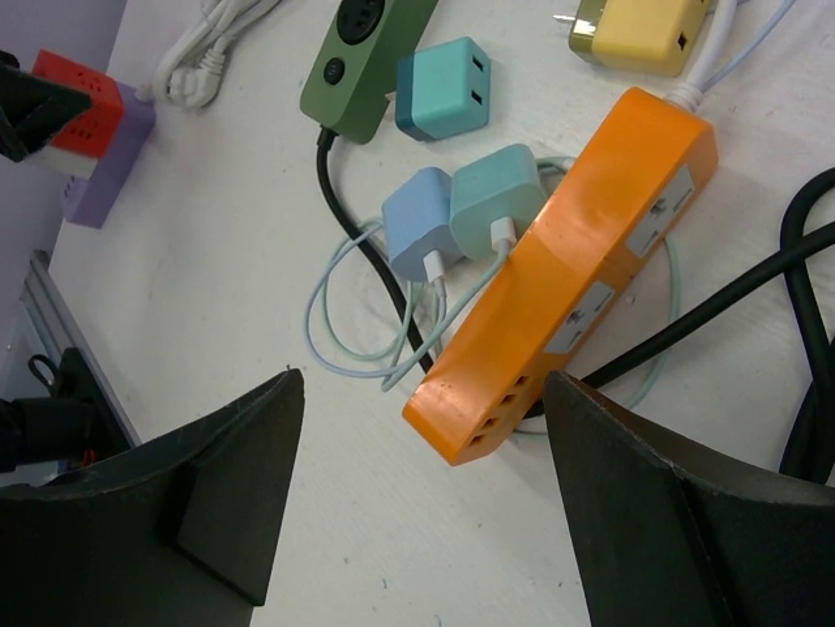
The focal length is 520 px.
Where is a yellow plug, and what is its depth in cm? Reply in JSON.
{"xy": [639, 35], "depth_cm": 19.9}
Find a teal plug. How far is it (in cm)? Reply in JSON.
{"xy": [500, 186], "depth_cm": 21.1}
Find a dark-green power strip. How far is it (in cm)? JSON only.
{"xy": [372, 33], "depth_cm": 27.9}
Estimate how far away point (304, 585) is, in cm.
33.1
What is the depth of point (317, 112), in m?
0.304
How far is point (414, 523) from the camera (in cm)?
28.2
